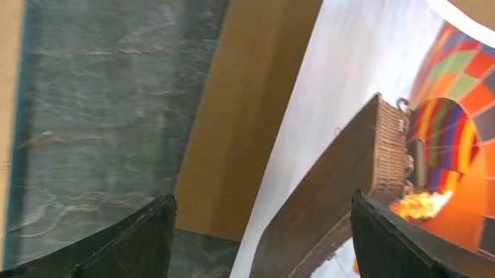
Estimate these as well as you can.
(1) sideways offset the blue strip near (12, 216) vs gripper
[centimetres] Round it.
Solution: 13 to the left
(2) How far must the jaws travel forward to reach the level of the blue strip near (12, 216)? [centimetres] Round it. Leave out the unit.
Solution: 2
